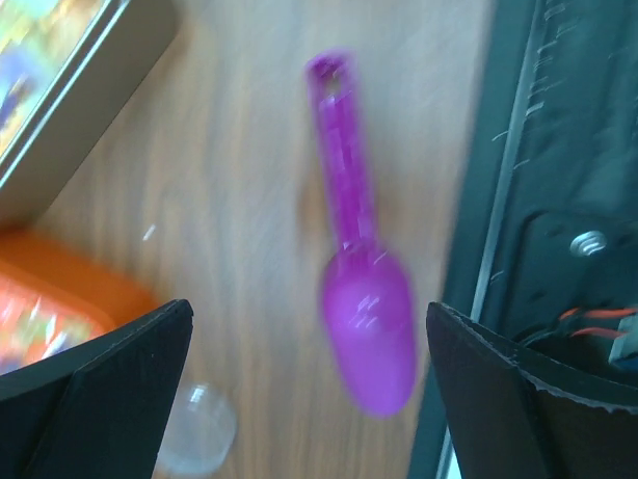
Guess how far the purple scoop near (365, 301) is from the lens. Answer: Approximately 0.226m.
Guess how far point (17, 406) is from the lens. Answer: Approximately 0.065m.
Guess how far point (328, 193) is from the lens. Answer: Approximately 0.252m.
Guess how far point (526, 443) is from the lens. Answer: Approximately 0.075m.
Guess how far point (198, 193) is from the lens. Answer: Approximately 0.259m.
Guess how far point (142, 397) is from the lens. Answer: Approximately 0.109m.
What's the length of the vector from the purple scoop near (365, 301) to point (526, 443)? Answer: Approximately 0.152m.
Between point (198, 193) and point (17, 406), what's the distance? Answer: Approximately 0.204m.
